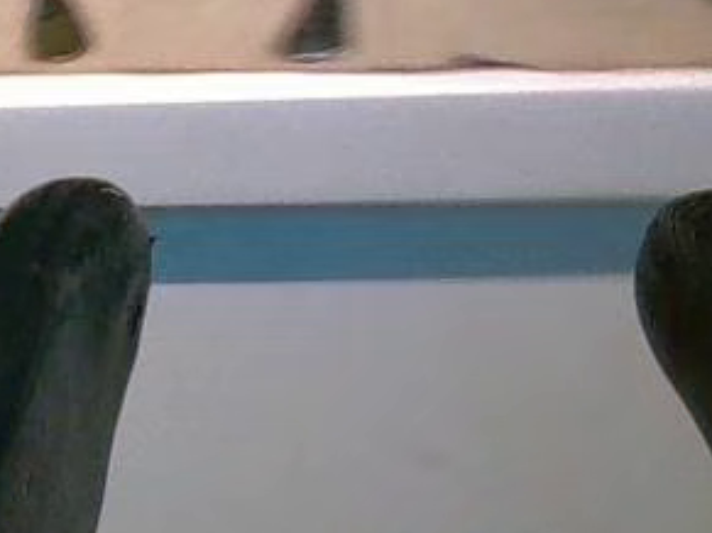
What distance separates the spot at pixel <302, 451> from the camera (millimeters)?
363 millimeters
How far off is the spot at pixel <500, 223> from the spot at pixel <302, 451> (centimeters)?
12.4 centimeters
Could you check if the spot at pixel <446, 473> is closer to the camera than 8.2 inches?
no
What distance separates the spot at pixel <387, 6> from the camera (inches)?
11.9 inches
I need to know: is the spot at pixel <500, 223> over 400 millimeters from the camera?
no
